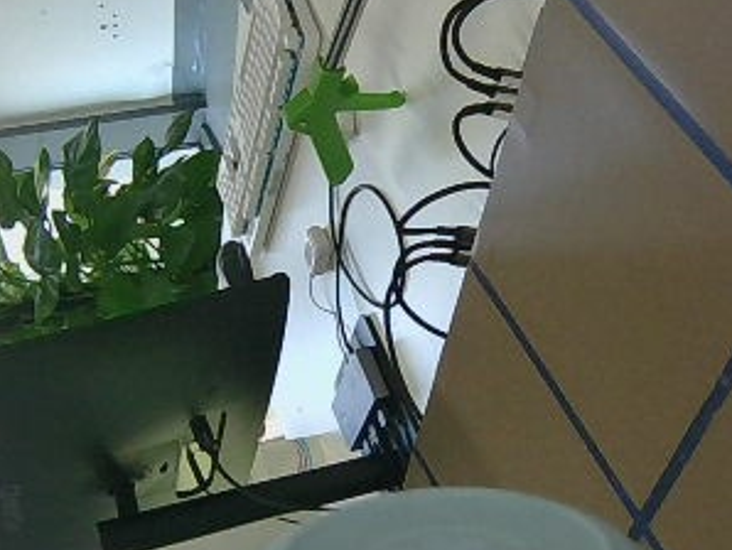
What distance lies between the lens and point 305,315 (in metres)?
1.42

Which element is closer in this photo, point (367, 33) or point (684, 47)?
point (684, 47)

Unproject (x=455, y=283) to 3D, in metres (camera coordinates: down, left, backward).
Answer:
(0.007, -0.076, -0.967)

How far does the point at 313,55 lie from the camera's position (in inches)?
48.24

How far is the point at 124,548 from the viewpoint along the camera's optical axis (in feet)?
3.74

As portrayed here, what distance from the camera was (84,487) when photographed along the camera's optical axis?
3.704 ft

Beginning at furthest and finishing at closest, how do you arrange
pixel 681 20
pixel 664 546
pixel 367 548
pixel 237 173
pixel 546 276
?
pixel 237 173 > pixel 546 276 > pixel 664 546 > pixel 681 20 > pixel 367 548

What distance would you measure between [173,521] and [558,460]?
0.51 metres

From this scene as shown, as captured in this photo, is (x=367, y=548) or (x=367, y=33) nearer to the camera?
(x=367, y=548)

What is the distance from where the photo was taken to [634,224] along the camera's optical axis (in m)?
0.65

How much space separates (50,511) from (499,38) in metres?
0.64

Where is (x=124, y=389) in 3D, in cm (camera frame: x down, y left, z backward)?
(10.5, 22.1, -104.6)

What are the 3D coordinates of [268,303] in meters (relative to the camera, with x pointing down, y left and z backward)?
(0.026, 0.090, -1.060)

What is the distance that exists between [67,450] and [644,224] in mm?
643

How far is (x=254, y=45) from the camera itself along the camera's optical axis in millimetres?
1353

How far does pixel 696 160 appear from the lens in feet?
1.94

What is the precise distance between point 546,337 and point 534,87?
0.17 metres

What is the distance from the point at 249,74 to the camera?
1.38 m

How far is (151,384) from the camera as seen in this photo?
3.483ft

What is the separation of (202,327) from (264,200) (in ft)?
1.48

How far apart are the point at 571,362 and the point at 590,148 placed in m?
0.15

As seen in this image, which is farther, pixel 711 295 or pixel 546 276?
pixel 546 276

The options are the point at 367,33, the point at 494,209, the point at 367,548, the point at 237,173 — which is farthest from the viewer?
the point at 237,173
